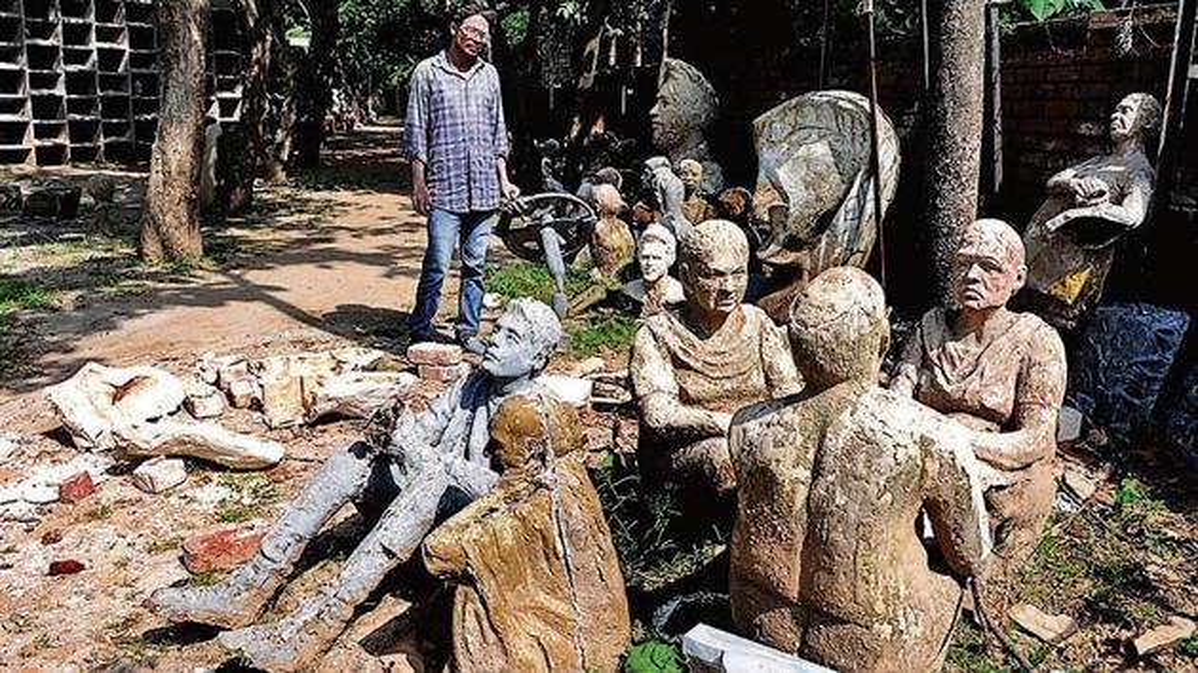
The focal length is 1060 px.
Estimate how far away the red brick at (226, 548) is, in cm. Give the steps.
Endpoints: (181, 558), (260, 541)
Actual size: about 30.1 cm
Apparent size = sqrt((260 - 181)^2 + (558 - 541)^2) = 81 px
Depth = focal length * actual size / apparent size = 1060 * 30.1 / 81 = 393.9 cm
